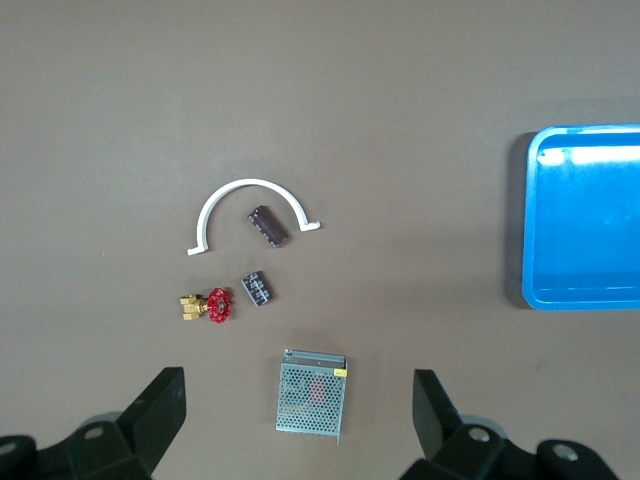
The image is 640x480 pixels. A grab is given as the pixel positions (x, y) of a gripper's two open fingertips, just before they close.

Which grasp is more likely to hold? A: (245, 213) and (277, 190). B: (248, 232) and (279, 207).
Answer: B

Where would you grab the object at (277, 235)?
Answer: [[258, 235], [280, 216]]

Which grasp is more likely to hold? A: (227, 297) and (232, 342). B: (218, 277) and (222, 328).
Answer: B

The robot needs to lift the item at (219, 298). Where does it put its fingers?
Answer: [[203, 303], [239, 303]]

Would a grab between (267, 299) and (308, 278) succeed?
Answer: No

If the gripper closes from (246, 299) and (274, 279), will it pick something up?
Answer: Yes

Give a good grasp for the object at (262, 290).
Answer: [[245, 294], [271, 279]]

